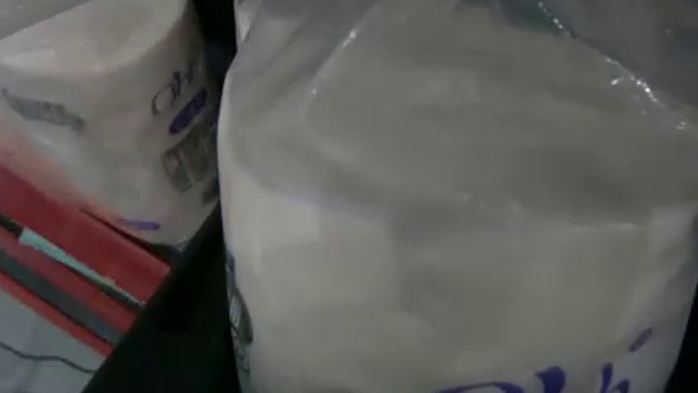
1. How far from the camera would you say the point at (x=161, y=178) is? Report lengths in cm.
Approx. 24.9 cm.
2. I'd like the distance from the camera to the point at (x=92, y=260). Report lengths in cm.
Approx. 33.1 cm.
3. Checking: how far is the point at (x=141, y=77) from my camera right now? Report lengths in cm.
Approx. 19.2 cm.
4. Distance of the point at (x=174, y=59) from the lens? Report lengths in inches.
Approx. 7.9 in.
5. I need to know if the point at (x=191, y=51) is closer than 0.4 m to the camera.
Yes.
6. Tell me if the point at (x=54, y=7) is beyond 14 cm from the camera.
Yes.
